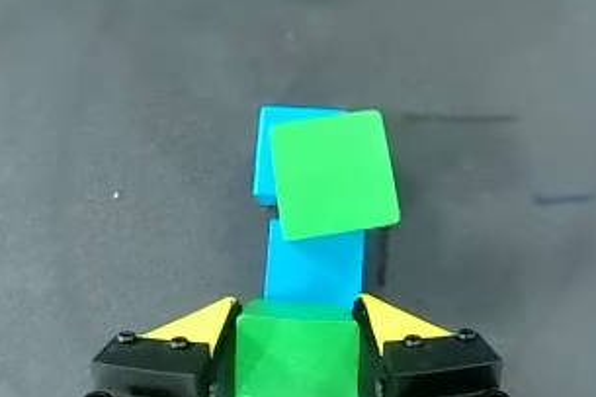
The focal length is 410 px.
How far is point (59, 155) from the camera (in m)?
0.165
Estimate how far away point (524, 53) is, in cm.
17.5
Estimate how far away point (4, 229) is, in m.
0.156
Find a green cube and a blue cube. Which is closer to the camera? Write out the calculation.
Green cube: pixel (331, 161), depth ≈ 10.3 cm
Blue cube: pixel (319, 268), depth ≈ 12.6 cm
Compare the depths: 10.3 < 12.6
Answer: green cube
